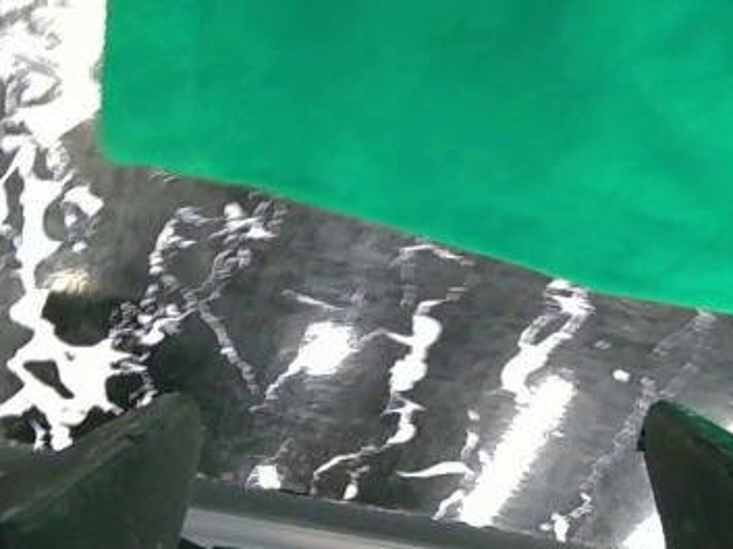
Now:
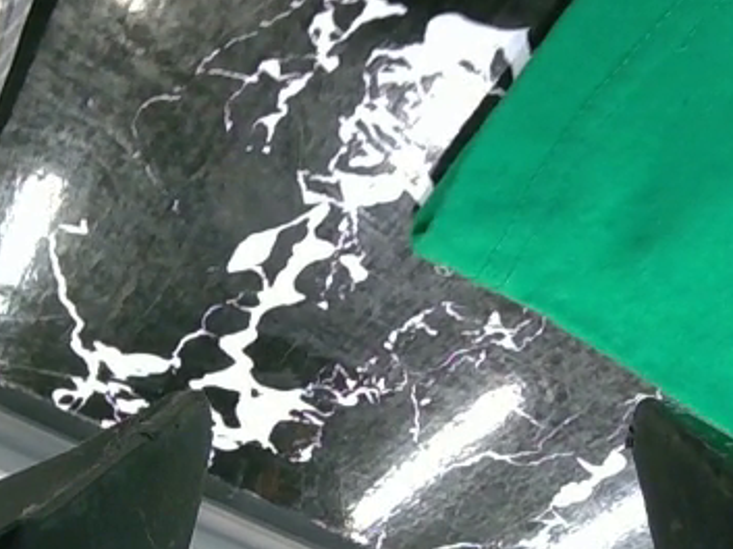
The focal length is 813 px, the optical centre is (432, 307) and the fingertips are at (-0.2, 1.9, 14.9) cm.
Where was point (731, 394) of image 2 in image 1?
[483, 217]
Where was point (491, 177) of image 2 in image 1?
[130, 64]
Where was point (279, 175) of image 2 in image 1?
out of view
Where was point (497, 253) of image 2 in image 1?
[174, 138]
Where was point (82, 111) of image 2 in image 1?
out of view
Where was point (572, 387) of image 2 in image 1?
[340, 260]
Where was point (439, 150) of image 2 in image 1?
[99, 56]
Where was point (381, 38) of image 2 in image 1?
out of view
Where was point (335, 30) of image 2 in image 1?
out of view
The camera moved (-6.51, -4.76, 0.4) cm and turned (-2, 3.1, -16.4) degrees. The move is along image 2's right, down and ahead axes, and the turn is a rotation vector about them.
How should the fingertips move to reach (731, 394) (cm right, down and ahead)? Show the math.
Match in image 1: (483, 217)
Lens distortion: small
Corrected for the turn = (483, 217) rotated by (2, -3.1, 16.4) degrees = (467, 201)
Shift in x = 467 - 731 = -264 px
Pixels from centre = 467 - 432 = 35 px
Depth = (focal length * move right - pixels from centre * move ahead) / shift = (813 * (-6.51) - 35 * 0.4) / (-264) = (-5292.63 - 14) / (-264) = -5306.63 / (-264) = 20.1 cm
Right of the camera = (x - centre x) * depth / focal length = (731 - 432) * 20.1 / 813 = 7.4 cm
Down from the camera = (y - centre y) * depth / focal length = (394 - 307) * 20.1 / 813 = 2.2 cm
Offset = (right, down, depth) - fingertips = (7.4, 2.2, 20.1) - (-0.2, 1.9, 14.9) = (7.6, 0.3, 5.2) cm
Between the fingers? no
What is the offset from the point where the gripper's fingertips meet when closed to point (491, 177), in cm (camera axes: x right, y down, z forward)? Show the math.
Match in image 1: (130, 64)
Lens distortion: small
Corrected for the turn = (130, 64) rotated by (2, -3.1, 16.4) degrees = (164, -57)
Shift in x = 164 - 491 = -327 px
Pixels from centre = 164 - 432 = -268 px
Depth = (focal length * move right - pixels from centre * move ahead) / shift = (813 * (-6.51) - (-268) * 0.4) / (-327) = (-5292.63 - (-107.2)) / (-327) = -5185.43 / (-327) = 15.9 cm
Right of the camera = (x - centre x) * depth / focal length = (491 - 432) * 15.9 / 813 = 1.2 cm
Down from the camera = (y - centre y) * depth / focal length = (177 - 307) * 15.9 / 813 = -2.5 cm
Offset = (right, down, depth) - fingertips = (1.2, -2.5, 15.9) - (-0.2, 1.9, 14.9) = (1.4, -4.4, 1.0) cm
Between the fingers? no
